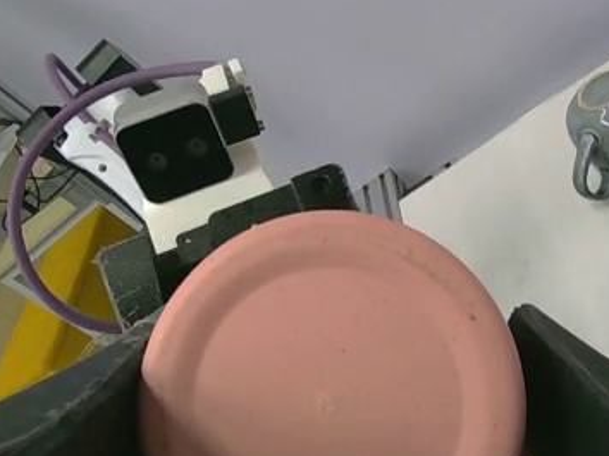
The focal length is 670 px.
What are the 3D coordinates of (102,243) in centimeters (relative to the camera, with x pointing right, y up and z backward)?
(-93.3, -7.3, -319.3)

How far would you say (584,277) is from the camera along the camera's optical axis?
1.954 feet

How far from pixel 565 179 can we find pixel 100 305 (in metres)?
2.619

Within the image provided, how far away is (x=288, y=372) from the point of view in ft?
0.336

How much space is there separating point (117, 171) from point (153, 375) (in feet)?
1.216

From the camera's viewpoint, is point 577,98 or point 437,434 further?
point 577,98

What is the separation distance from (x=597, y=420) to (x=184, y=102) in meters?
0.231

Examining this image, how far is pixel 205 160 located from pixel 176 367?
0.661 ft

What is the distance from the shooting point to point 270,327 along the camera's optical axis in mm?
104

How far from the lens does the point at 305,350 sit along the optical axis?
4.05 inches

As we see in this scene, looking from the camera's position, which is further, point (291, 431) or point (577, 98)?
point (577, 98)

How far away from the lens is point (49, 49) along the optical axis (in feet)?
2.725

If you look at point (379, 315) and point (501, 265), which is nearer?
point (379, 315)

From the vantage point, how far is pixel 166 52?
83.5cm

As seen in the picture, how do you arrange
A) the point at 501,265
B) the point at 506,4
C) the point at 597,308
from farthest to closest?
the point at 506,4 > the point at 501,265 > the point at 597,308

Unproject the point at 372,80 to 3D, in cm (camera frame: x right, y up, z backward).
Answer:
(8.9, 19.0, -86.1)

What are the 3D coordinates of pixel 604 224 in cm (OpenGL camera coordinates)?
(28.6, 0.3, -61.7)

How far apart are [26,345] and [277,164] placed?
2.270m

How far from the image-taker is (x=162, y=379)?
106 millimetres

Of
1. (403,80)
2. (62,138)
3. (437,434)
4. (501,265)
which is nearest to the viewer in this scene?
(437,434)

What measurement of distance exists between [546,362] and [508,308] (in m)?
0.558

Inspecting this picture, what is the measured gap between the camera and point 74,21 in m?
0.809

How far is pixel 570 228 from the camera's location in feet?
2.111
